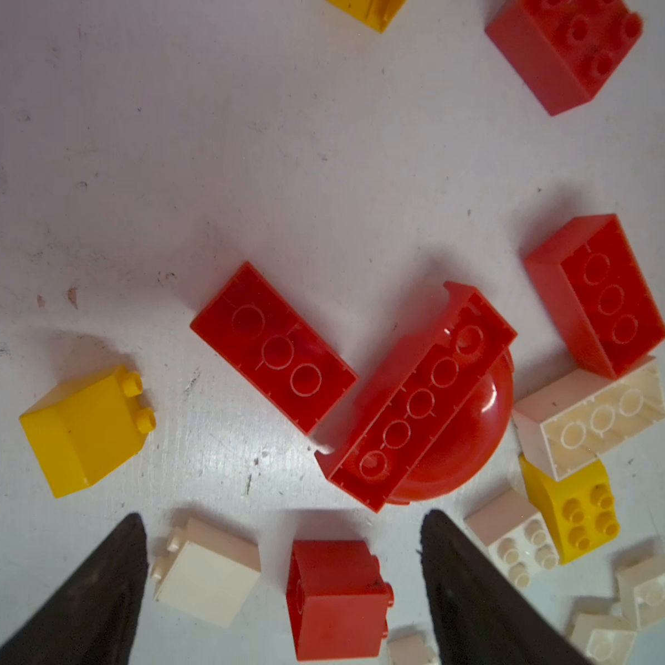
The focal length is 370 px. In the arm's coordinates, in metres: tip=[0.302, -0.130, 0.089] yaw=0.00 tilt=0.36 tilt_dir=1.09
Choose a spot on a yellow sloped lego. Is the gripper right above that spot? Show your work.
Yellow sloped lego: at (377, 21)
Spot straight below the gripper: (249, 416)
Error right in the image ≈ 0.052 m
Error up in the image ≈ 0.154 m
Image right, in the arm's axes = (cos(yaw), sin(yaw)) = (cos(0.00), sin(0.00)) = (1.000, 0.000)
Image up, in the arm's axes = (-sin(yaw), cos(yaw)) = (0.000, 1.000)
Move = error right × image right + error up × image up = 0.052 × (1.000, 0.000) + 0.154 × (0.000, 1.000) = (0.052, 0.154) m
Target = tip + move = (0.302, -0.130) + (0.052, 0.154) = (0.354, 0.024) m
Length of the move = √(0.052² + 0.154²) = 0.163 m
Lined up (within 0.02 m)? 0.163 ≥ 0.02, so no
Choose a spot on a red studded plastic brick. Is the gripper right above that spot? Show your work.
Red studded plastic brick: at (248, 322)
Spot straight below the gripper: (249, 416)
Error right in the image ≈ -0.002 m
Error up in the image ≈ 0.044 m
Image right, in the arm's axes = (cos(yaw), sin(yaw)) = (cos(0.00), sin(0.00)) = (1.000, 0.000)
Image up, in the arm's axes = (-sin(yaw), cos(yaw)) = (0.000, 1.000)
Move = error right × image right + error up × image up = -0.002 × (1.000, 0.000) + 0.044 × (0.000, 1.000) = (-0.002, 0.044) m
Target = tip + move = (0.302, -0.130) + (-0.002, 0.044) = (0.300, -0.086) m
Length of the move = √((-0.002)² + 0.044²) = 0.044 m
Lined up (within 0.02 m)? 0.044 ≥ 0.02, so no
